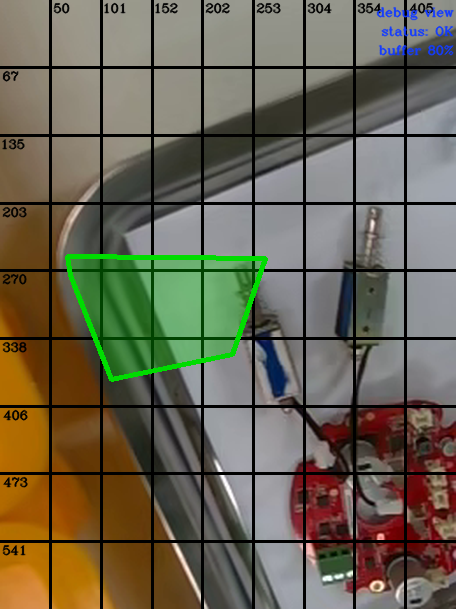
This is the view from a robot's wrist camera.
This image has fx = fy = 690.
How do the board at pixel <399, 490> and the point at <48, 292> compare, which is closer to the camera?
The point at <48, 292> is closer.
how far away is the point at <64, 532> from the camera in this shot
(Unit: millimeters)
Around 208 millimeters.
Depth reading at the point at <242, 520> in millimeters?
Close to 288 millimeters.
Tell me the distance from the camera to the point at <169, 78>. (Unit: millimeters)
Approximately 238 millimeters.
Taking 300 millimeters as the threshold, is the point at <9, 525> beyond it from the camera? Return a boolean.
false
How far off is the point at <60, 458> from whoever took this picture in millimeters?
The depth is 262 millimeters.
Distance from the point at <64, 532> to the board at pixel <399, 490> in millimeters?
approx 148 millimeters
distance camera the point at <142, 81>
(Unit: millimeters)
Roughly 236 millimeters from the viewpoint.
